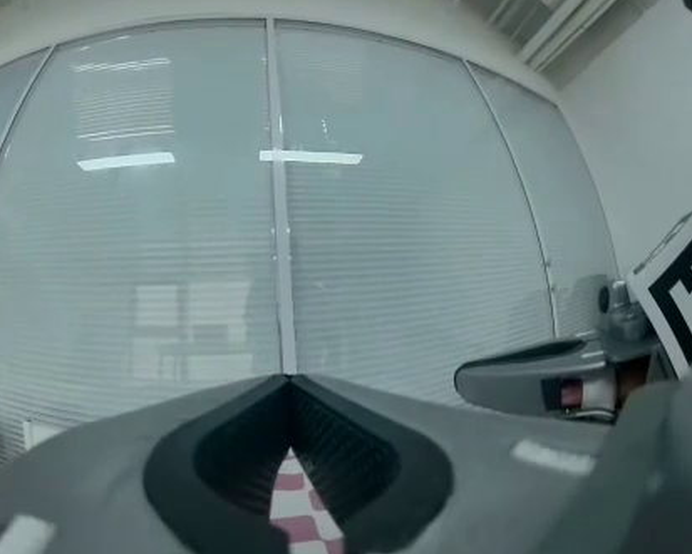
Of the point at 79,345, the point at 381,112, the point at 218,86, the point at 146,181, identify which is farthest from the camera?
the point at 381,112

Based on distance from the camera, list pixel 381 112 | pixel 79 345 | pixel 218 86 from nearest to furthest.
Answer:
pixel 79 345, pixel 218 86, pixel 381 112

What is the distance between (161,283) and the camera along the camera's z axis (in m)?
0.506

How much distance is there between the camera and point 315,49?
79.0cm

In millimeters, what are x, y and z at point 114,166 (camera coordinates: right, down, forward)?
(-638, -307, 478)

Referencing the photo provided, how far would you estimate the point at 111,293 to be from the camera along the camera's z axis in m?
0.453

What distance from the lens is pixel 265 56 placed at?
2.303 feet

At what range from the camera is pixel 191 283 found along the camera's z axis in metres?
0.535

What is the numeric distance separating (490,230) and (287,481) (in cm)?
95.9

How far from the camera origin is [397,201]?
0.772 m

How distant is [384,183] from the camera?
30.18 inches

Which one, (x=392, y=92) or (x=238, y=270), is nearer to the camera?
(x=238, y=270)

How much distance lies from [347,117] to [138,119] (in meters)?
0.693

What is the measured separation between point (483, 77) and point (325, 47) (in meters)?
0.931

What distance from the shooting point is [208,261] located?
0.556 m

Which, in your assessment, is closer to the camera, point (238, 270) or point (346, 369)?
point (238, 270)

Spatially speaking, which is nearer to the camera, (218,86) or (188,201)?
(188,201)

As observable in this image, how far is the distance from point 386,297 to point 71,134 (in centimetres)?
111.7

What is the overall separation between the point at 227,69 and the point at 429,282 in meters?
0.986

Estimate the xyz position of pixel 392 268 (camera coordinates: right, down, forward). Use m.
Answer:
(0.133, -0.023, 0.731)

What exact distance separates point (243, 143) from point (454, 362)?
904mm

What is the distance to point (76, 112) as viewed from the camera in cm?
42.7

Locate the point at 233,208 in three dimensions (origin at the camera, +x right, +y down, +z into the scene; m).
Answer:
(-0.287, -0.178, 0.594)
